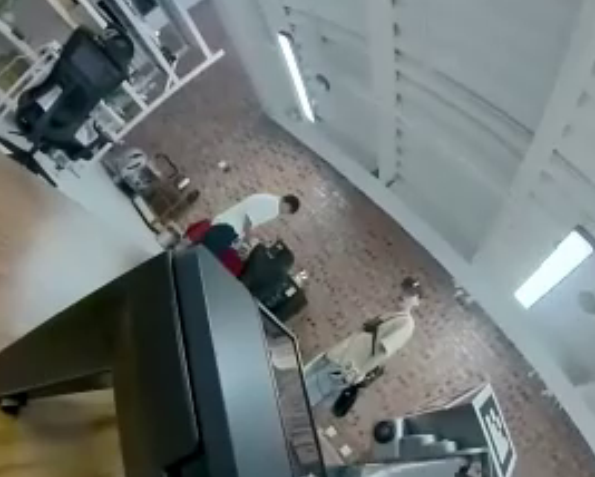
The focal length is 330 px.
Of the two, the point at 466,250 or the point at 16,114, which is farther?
the point at 466,250

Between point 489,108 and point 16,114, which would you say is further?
point 489,108

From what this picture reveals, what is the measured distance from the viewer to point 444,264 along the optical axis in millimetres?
3637

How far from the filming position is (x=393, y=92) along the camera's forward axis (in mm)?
3237

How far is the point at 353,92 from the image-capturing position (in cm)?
365.3

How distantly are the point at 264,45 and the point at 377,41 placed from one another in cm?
197.9

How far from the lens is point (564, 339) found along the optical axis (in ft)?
9.49

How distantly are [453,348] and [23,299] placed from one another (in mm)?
3666

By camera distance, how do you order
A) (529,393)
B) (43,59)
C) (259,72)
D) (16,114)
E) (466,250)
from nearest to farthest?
(16,114) → (43,59) → (529,393) → (466,250) → (259,72)

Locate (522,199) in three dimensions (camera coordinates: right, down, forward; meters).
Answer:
(1.746, -0.384, 2.508)

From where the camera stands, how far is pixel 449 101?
9.121 ft

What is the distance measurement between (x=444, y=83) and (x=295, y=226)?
227.0 cm

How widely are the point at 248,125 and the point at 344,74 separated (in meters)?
1.97

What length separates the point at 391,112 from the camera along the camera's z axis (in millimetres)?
3343

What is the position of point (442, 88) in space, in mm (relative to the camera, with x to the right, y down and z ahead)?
(1174, -1268, 2748)

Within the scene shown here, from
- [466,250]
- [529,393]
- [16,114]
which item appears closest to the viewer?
[16,114]

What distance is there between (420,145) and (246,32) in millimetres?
2454

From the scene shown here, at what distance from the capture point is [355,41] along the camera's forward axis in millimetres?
3244

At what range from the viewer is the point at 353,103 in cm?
401.3

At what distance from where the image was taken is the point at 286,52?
11.483ft

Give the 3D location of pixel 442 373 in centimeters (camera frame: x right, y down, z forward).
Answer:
(149.7, 127.8, 309.8)

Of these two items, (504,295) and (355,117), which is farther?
(355,117)

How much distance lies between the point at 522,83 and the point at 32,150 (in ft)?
10.39
